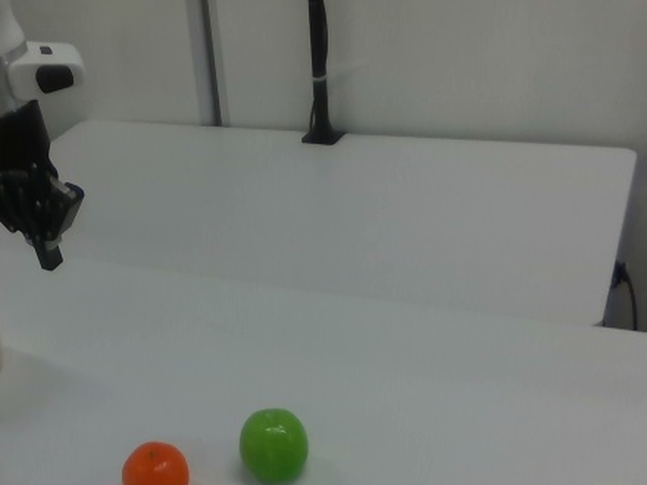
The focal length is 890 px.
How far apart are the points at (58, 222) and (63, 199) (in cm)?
3.3
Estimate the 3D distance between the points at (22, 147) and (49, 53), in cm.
8.7
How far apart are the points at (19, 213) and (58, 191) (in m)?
0.057
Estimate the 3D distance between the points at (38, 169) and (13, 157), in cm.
2.8
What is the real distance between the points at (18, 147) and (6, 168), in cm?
2.3
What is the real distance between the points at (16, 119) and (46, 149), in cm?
4.6
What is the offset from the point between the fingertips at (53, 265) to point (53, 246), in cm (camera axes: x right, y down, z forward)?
0.4, -1.8, -2.4
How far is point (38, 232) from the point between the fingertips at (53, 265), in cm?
5.1
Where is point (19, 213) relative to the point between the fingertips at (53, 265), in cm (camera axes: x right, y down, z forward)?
-2.6, -4.8, -4.7
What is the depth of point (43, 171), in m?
0.841
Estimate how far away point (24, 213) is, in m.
0.888
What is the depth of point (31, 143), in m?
0.825
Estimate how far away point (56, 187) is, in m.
0.847
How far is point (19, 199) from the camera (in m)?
0.865
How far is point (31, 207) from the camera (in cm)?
86.4
